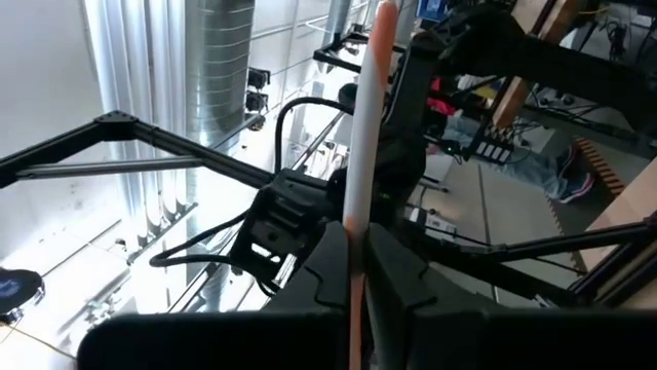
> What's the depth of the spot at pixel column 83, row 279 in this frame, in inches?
98.9
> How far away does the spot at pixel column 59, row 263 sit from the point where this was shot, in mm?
2354
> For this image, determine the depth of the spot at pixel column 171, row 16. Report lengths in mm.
1943
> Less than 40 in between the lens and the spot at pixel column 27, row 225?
No
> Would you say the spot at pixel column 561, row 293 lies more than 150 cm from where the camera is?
No
